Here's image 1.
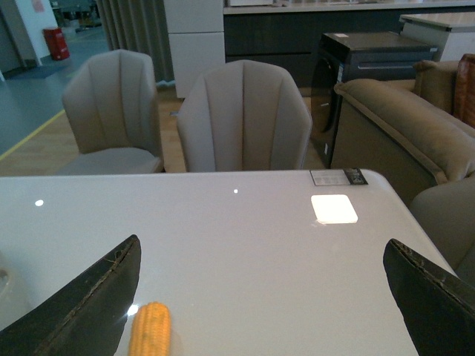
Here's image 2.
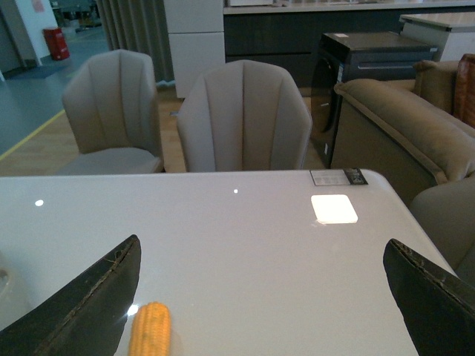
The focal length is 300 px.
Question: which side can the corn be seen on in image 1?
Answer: Left.

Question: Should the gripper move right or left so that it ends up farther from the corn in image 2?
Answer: Right.

